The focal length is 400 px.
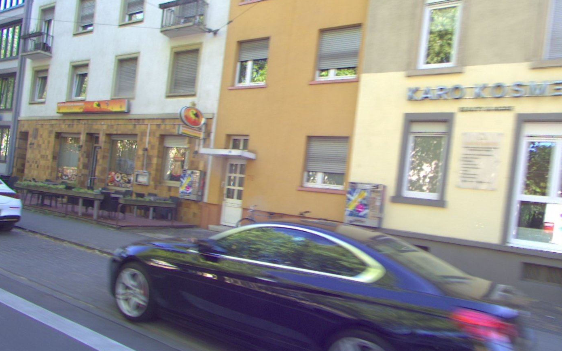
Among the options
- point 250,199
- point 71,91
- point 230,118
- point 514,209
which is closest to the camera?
point 514,209

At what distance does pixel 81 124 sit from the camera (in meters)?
19.1

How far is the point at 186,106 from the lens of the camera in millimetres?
15317

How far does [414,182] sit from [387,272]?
22.6ft

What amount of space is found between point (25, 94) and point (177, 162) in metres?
12.4

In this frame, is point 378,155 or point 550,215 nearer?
point 550,215

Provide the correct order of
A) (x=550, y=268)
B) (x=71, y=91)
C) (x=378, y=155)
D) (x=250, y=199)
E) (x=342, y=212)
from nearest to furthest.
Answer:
(x=550, y=268), (x=378, y=155), (x=342, y=212), (x=250, y=199), (x=71, y=91)

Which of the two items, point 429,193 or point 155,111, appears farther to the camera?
point 155,111

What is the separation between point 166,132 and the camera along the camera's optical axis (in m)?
15.8

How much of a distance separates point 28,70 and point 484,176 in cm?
2338

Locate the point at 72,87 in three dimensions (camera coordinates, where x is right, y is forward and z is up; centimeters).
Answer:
(-1001, 2033, 404)

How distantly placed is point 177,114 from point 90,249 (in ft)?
25.1

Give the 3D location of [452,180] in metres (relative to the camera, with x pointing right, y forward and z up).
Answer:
(3.89, 8.84, -0.12)

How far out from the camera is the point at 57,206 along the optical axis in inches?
611

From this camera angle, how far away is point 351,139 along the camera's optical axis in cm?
1125

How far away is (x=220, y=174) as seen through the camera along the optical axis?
14.0m

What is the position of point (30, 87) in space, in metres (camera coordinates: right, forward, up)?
(-13.17, 22.36, 4.40)

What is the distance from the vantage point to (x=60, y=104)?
19.9 meters

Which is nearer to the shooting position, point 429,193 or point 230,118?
point 429,193

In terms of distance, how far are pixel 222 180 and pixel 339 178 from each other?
439 cm

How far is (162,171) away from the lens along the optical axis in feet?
52.9

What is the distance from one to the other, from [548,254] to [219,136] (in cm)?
1033

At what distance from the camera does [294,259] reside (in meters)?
3.63
